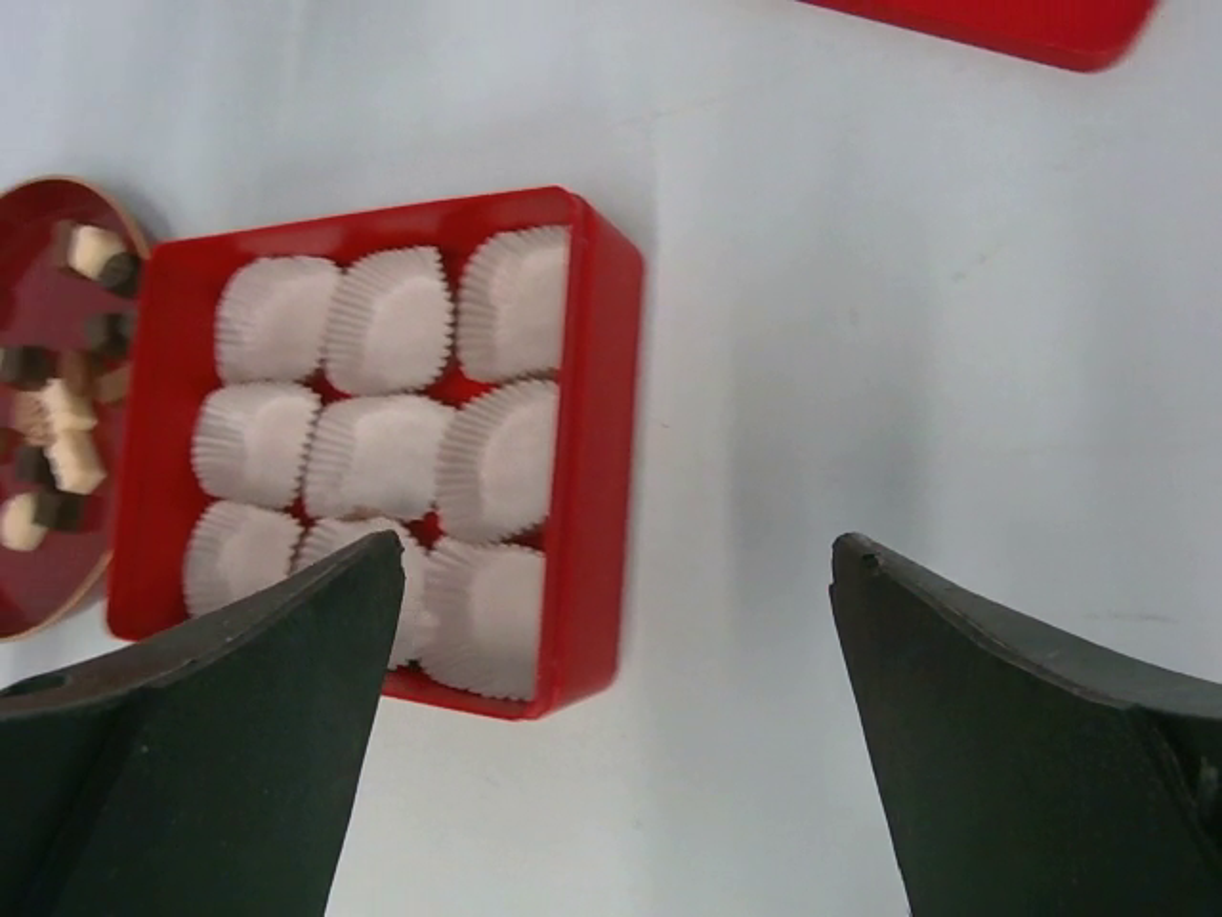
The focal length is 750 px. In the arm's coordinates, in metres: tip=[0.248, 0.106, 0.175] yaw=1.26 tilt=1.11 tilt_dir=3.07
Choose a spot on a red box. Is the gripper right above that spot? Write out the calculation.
Red box: at (163, 501)
Going straight down, the gripper lands at: (792, 568)
Error right in the image ≈ -0.311 m
Error up in the image ≈ 0.037 m
Image right, in the arm's axes = (cos(yaw), sin(yaw)) = (cos(1.26), sin(1.26)) = (0.306, 0.952)
Image up, in the arm's axes = (-sin(yaw), cos(yaw)) = (-0.952, 0.306)
Move = error right × image right + error up × image up = -0.311 × (0.306, 0.952) + 0.037 × (-0.952, 0.306) = (-0.130, -0.285) m
Goal = tip + move = (0.248, 0.106) + (-0.130, -0.285) = (0.118, -0.179) m
Distance to move = √((-0.130)² + (-0.285)²) = 0.313 m
Lined up (within 0.02 m)? 0.313 ≥ 0.02, so no
